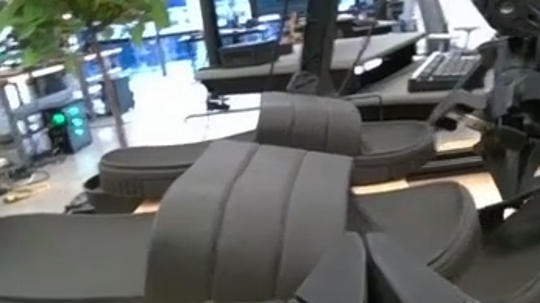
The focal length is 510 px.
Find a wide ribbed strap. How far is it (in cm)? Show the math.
Location: (306, 122)
Endpoints: (260, 115), (360, 129)
Size in the image = sqrt((360 - 260)^2 + (129 - 115)^2) = 101 px
Real size ≈ 7.2 cm
Depth = focal length * real size / size in the image = 510 * 7.2 / 101 = 36.4 cm
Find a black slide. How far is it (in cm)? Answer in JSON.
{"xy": [175, 278], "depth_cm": 18.6}
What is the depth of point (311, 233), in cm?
19.0
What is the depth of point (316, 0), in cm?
66.8
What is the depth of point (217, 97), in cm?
134.2
